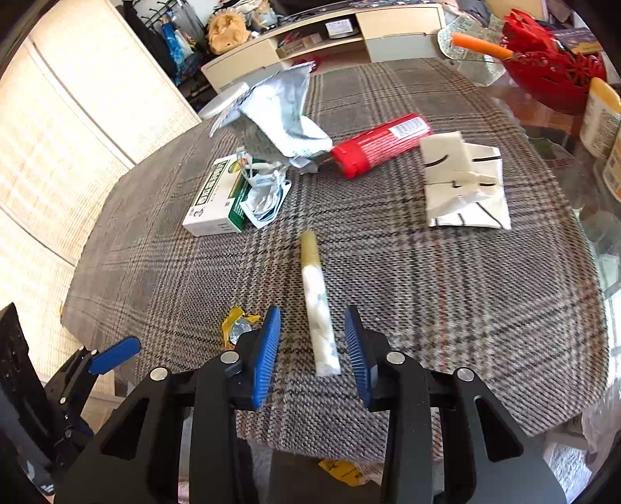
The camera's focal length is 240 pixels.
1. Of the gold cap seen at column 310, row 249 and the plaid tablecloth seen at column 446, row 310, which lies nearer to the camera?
plaid tablecloth
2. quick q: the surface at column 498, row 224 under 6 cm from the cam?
No
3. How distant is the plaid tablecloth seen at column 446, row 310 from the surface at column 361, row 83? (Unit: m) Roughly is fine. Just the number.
0.34
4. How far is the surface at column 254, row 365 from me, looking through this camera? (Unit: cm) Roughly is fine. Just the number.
8
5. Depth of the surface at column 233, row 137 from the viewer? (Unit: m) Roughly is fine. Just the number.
0.34
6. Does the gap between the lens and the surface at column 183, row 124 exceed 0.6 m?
Yes
